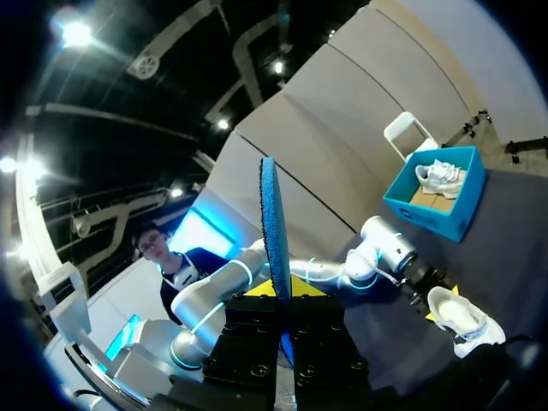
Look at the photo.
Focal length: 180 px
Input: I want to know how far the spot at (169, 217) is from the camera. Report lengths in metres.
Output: 4.53 metres
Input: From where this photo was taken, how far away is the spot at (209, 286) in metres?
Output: 0.41 metres
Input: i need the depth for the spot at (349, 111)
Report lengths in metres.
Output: 1.63 metres
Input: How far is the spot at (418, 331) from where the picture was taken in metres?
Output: 0.31 metres
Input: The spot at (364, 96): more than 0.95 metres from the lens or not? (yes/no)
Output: yes
